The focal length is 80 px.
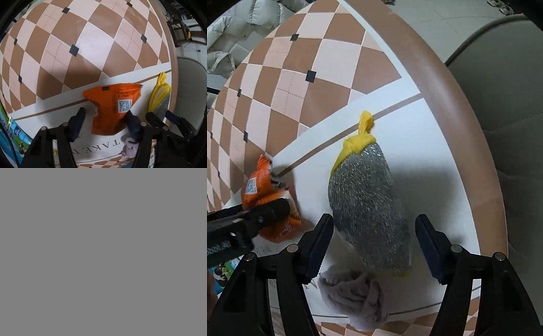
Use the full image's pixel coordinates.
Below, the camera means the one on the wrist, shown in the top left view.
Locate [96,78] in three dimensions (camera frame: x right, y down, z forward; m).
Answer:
(-0.013, -0.014, 0.123)

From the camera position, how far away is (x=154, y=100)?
13.2 cm

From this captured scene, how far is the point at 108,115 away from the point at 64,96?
0.264 feet

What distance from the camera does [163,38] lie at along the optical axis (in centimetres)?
12.4

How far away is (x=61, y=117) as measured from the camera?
0.419 feet

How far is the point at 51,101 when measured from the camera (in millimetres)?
117

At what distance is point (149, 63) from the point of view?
0.133 m

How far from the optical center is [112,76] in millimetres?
127

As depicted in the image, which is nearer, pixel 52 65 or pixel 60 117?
pixel 52 65

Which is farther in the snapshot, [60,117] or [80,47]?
[60,117]

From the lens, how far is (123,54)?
0.121 metres

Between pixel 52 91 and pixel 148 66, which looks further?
pixel 148 66

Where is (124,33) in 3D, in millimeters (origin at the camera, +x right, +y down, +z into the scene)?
(32, -93, 110)

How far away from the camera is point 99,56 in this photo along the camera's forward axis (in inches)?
4.54

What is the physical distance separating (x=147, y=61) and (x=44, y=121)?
0.814ft

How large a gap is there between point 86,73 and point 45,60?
3.01 inches

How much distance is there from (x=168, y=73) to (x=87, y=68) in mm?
190
